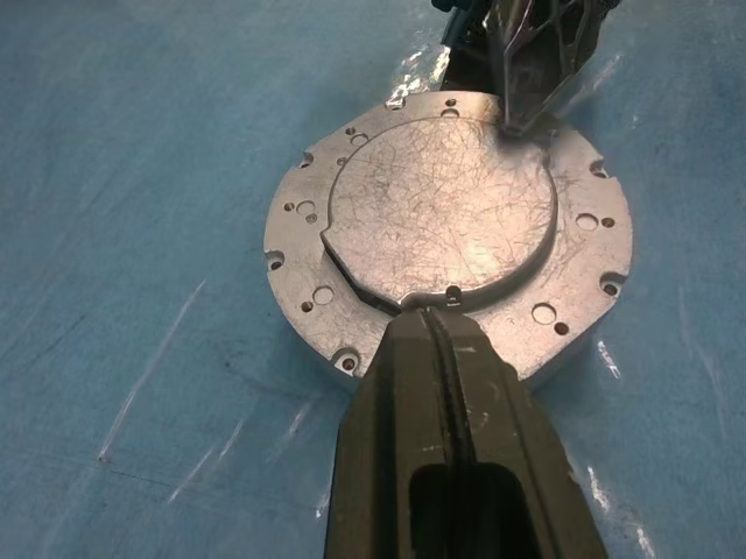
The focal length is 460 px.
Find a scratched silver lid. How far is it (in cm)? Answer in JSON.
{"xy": [413, 209], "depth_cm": 12.1}
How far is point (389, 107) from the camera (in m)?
0.146
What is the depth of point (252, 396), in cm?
14.1
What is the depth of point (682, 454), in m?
0.117
